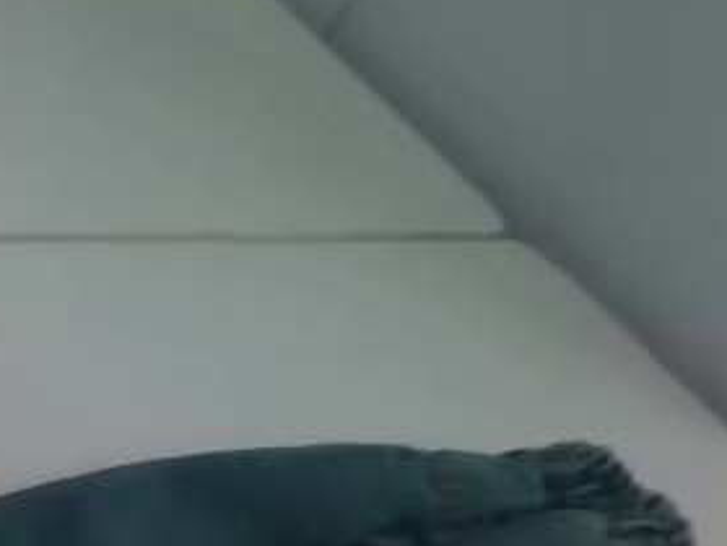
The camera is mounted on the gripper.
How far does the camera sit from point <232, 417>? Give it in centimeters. About 55.2 cm
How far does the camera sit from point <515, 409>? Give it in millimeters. About 709 mm
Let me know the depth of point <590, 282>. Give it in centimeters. About 93.2 cm
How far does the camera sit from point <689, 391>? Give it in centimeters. About 89.6 cm
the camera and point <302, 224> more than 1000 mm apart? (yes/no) No
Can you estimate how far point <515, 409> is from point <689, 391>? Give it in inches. About 8.6 in
